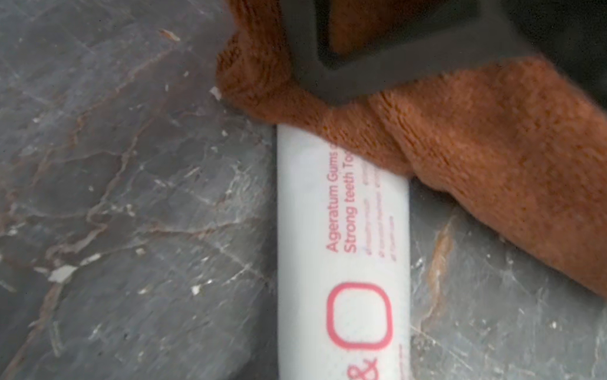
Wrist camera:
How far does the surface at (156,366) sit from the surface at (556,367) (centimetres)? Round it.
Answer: The distance from the surface at (556,367) to the surface at (156,366) is 12 centimetres.
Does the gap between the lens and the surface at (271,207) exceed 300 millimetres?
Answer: no
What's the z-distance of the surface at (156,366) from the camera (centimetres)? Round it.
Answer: Measured from the camera, the surface at (156,366) is 10 centimetres away.
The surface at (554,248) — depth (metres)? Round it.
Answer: The surface at (554,248) has a depth from the camera of 0.11 metres.
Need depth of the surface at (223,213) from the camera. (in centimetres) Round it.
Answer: The surface at (223,213) appears at a camera distance of 12 centimetres.
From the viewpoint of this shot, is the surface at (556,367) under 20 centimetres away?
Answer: yes
